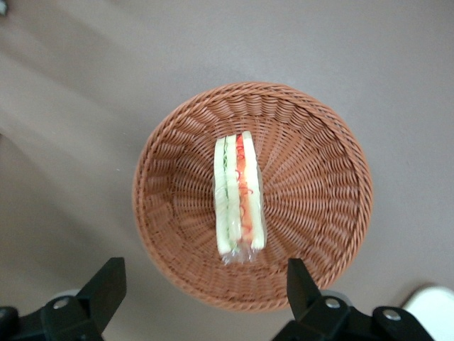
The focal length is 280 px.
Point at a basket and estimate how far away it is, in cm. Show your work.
Location: (317, 184)
Opposite edges: (146, 247), (358, 144)
Size in the image = sqrt((358 - 146)**2 + (247 - 144)**2) = 236 px
Actual size ~ 28.6 cm
Distance = focal length * actual size / size in the image = 280 * 28.6 / 236 = 33.9 cm
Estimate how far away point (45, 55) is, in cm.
36.9
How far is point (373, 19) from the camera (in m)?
0.343
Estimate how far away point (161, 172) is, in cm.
35.8
